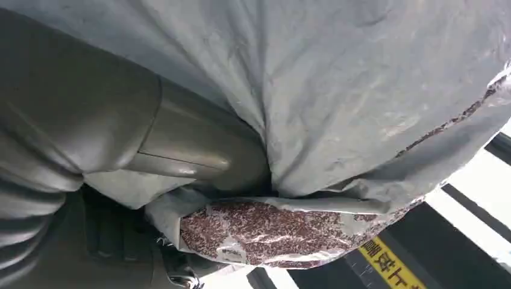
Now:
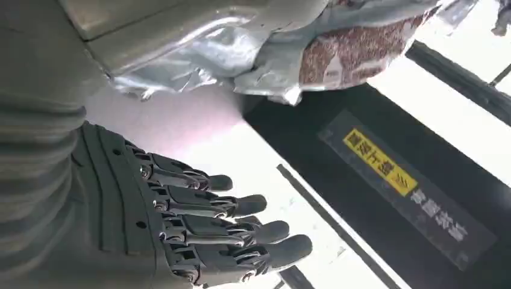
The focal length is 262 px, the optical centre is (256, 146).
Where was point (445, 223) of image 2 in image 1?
out of view
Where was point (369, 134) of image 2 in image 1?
[392, 242]
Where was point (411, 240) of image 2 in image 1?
out of view
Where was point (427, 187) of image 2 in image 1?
out of view
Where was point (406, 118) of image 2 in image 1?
[444, 225]
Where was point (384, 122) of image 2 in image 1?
[413, 227]
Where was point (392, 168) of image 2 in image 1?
out of view
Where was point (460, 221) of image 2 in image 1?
out of view
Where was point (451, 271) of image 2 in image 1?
out of view
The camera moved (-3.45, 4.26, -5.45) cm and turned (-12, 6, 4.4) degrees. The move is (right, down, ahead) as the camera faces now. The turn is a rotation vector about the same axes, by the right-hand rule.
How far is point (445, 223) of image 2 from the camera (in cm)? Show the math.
Same point in image 1: out of view, so can't triangulate
Depth ≈ 28.1 cm
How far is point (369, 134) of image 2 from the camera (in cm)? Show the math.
Same point in image 1: (392, 242)
Lens distortion: small
Without the rotation = (392, 242) rotated by (12, -6, -4.4) degrees = (358, 172)
Shift in y = 172 - 134 = 38 px
Pixels from centre = 172 - 146 = 26 px
Depth = (focal length × move down - pixels from centre × move ahead) / shift = (262 × 4.26 - 26 × (-5.45)) / 38 = (1116.12 - (-141.7)) / 38 = 1257.82 / 38 = 33.1 cm
